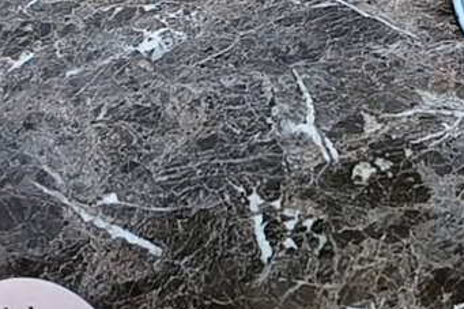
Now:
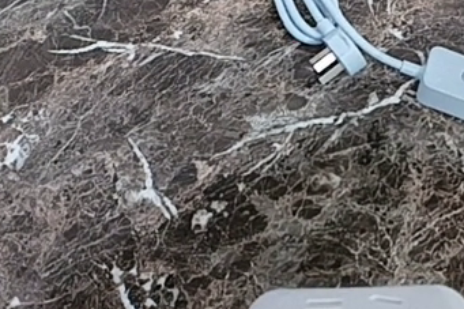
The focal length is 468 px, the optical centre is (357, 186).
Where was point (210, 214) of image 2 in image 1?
[373, 169]
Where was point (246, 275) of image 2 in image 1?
[404, 242]
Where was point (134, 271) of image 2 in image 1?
[277, 204]
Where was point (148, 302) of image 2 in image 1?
[288, 243]
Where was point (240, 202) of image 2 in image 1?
[405, 167]
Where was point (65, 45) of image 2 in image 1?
out of view
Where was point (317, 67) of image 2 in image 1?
out of view
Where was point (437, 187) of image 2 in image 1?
out of view
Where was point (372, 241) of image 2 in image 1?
out of view
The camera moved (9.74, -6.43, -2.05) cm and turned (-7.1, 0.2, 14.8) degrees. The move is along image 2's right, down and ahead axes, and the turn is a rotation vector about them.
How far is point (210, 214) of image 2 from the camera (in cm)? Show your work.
Same point in image 1: (373, 169)
Lens distortion: too large to triangulate
Estimated depth ≈ 29.5 cm
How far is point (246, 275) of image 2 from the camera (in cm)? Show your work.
Same point in image 1: (404, 242)
Lens distortion: small
Corrected for the turn = (404, 242) rotated by (7.1, -0.2, -14.8) degrees = (407, 171)
Parallax in x = 407 − 246 = 161 px
Pixels from centre = 407 − 357 = 50 px
Depth = (focal length × move right − pixels from centre × move ahead) / parallax = (468 × 9.74 − 50 × (-2.05)) / 161 = (4558.32 − (-102.5)) / 161 = 4660.82 / 161 = 28.9 cm
